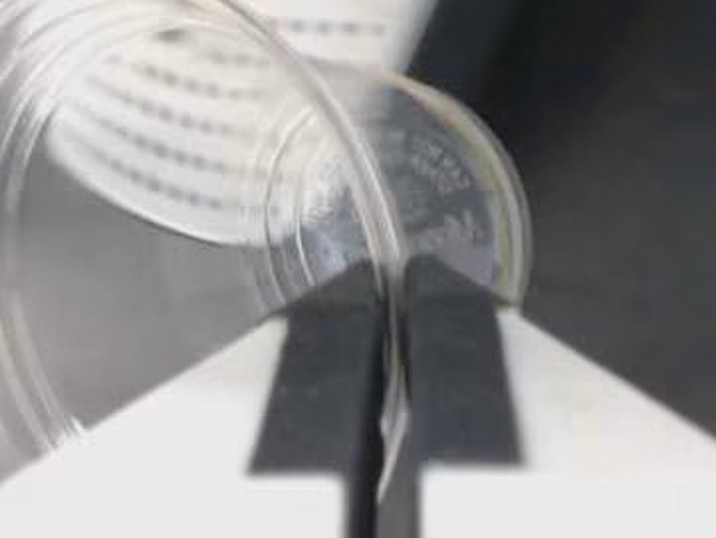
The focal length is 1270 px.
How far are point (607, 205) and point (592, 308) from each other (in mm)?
23

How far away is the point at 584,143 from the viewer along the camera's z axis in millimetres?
277

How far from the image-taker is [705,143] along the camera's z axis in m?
0.256

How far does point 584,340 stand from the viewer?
274 millimetres

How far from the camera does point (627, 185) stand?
26.9 centimetres

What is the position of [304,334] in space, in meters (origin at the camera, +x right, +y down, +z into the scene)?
(-0.004, 0.005, 0.096)

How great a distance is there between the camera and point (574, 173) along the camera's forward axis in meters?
0.279

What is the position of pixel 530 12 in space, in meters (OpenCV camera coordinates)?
(0.039, -0.058, 0.290)

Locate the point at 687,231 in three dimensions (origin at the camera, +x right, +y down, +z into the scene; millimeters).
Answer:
(67, -8, 258)

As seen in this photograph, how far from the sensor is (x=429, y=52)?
280 millimetres

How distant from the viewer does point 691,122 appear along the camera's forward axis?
258 mm

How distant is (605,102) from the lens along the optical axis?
0.898 ft

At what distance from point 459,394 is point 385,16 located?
0.678 feet

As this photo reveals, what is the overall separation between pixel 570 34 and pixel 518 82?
0.017m

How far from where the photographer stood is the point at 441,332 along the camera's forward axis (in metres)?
0.096
